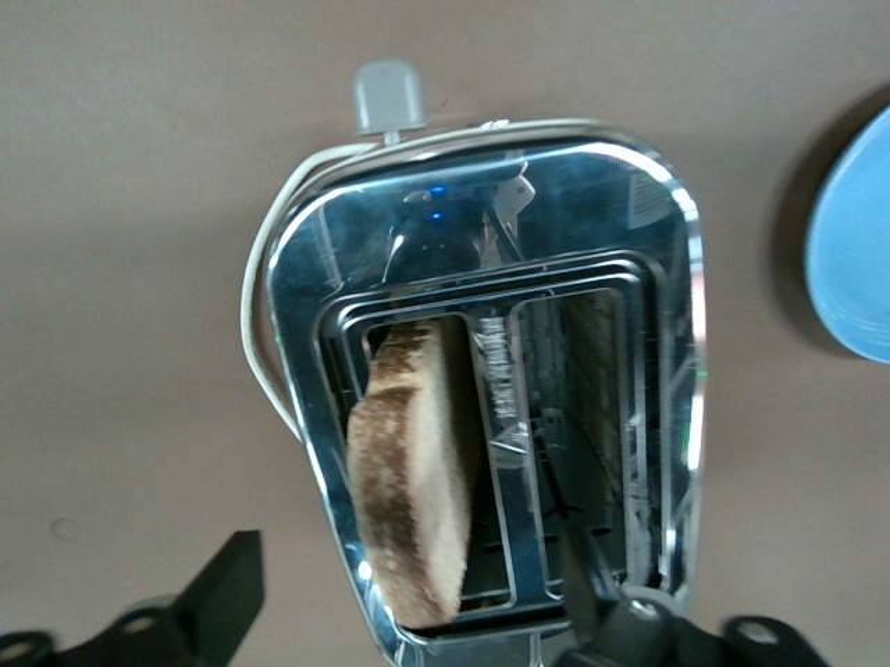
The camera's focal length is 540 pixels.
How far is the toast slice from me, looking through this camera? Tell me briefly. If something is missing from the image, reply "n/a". Close to 163 mm.
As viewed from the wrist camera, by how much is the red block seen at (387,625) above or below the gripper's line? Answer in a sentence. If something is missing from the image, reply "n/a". n/a
